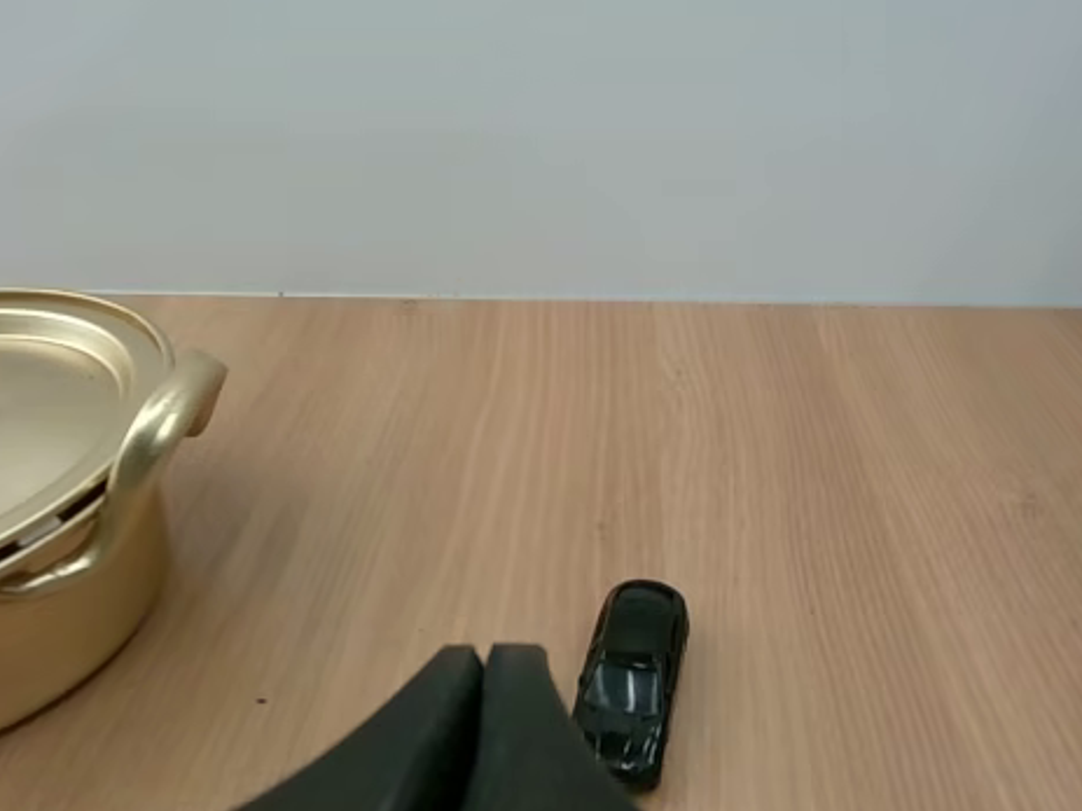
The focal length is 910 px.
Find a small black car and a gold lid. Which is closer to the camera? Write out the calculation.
Small black car: pixel (629, 674), depth ~ 25.4 cm
Gold lid: pixel (29, 382), depth ~ 28.4 cm
Depths: 25.4 < 28.4
Closer to the camera: small black car
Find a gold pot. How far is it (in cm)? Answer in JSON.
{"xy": [3, 522], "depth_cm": 22.4}
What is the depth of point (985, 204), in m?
0.45
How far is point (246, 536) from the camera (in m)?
0.33
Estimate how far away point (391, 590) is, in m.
0.31
